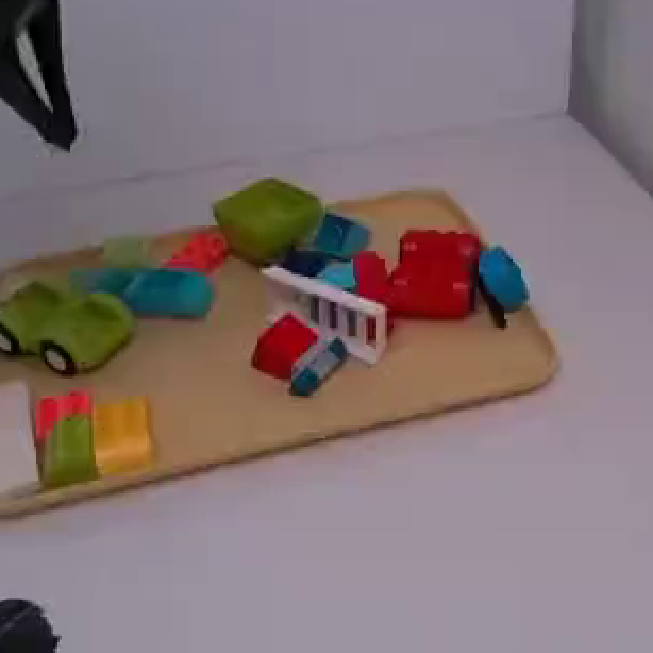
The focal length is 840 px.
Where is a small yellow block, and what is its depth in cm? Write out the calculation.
Pixel: (126, 449)
Edges: (95, 439), (150, 432)
Size in the image = √((150 − 95)² + (439 − 432)²) = 55 px
Physical size ≈ 3.2 cm
Distance = focal length × physical size ÷ size in the image = 840 × 3.2 ÷ 55 = 48.9 cm
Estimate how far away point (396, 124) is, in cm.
84.1
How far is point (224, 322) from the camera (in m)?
0.610
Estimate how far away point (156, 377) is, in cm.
56.3
